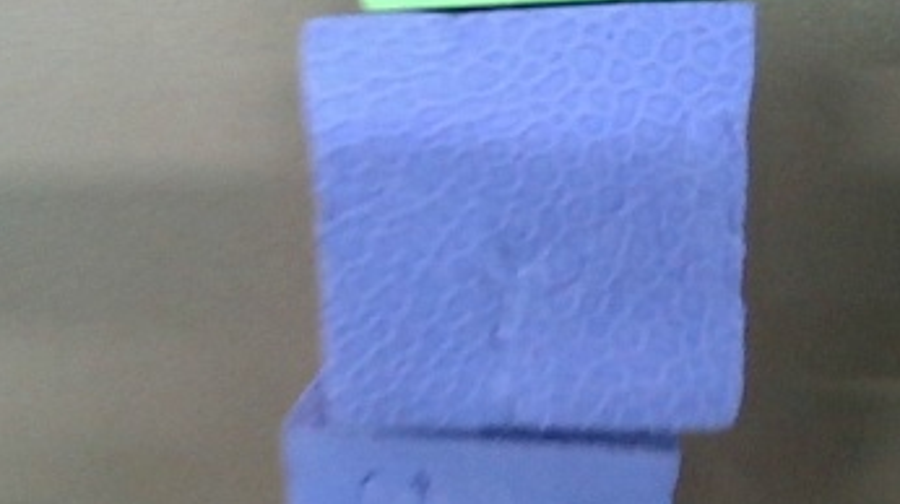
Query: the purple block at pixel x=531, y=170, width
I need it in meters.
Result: 0.058 meters
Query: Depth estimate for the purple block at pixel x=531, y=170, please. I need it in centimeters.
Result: 13.7 centimeters
